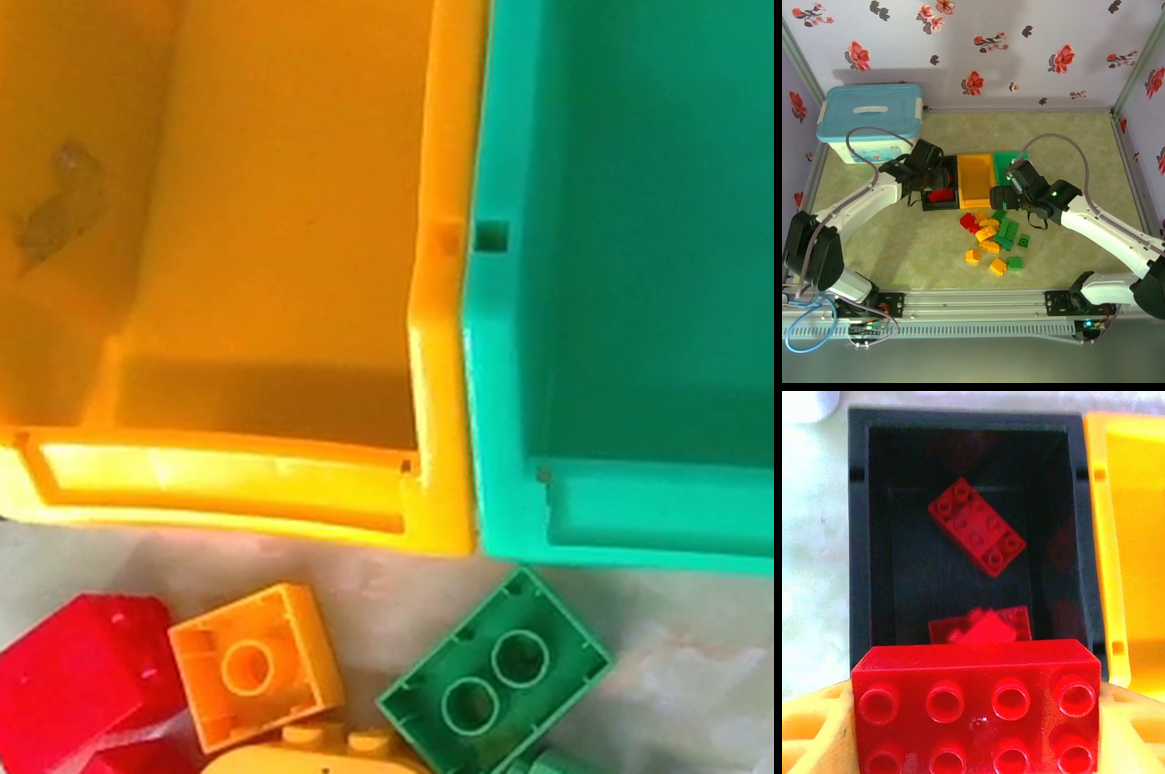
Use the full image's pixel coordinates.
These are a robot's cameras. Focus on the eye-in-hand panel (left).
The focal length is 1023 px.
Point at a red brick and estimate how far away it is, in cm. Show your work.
Pixel: (69, 686)
Opposite edges: (48, 617), (112, 745)
Size in pixels = sqrt((112 - 48)^2 + (745 - 617)^2) = 143 px
Physical size: about 3.5 cm
Depth = focal length * physical size / size in pixels = 1023 * 3.5 / 143 = 25.0 cm
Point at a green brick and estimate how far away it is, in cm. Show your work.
Pixel: (495, 686)
Opposite edges: (419, 756), (570, 616)
Size in pixels = sqrt((570 - 419)^2 + (756 - 616)^2) = 206 px
Physical size: about 4.7 cm
Depth = focal length * physical size / size in pixels = 1023 * 4.7 / 206 = 23.3 cm
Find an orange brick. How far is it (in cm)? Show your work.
Pixel: (257, 665)
Opposite edges: (187, 689), (328, 640)
Size in pixels = sqrt((328 - 187)^2 + (689 - 640)^2) = 149 px
Physical size: about 3.5 cm
Depth = focal length * physical size / size in pixels = 1023 * 3.5 / 149 = 24.0 cm
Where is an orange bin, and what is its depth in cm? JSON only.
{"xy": [187, 456], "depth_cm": 23.1}
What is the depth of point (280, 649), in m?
0.246
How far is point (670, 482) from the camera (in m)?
0.214
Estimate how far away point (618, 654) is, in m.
0.254
